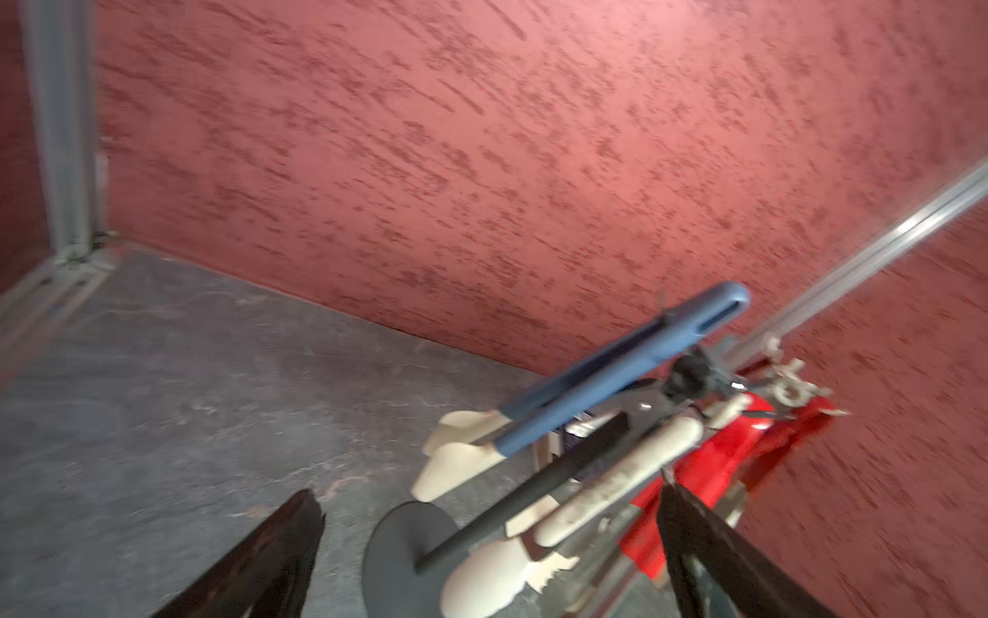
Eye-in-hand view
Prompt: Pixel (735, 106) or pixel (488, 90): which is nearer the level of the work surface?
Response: Pixel (488, 90)

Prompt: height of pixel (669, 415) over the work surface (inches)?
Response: 14.8 inches

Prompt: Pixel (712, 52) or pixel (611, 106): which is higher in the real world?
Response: Pixel (712, 52)

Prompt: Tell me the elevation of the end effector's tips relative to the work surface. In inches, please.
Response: 14.9 inches

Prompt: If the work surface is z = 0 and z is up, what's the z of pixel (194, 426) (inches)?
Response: 0.0 inches

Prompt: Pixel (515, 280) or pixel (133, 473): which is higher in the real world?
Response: Pixel (515, 280)

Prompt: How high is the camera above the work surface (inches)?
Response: 18.2 inches

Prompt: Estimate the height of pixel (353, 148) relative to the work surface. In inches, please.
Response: 10.1 inches

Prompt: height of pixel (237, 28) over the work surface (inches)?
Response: 12.1 inches

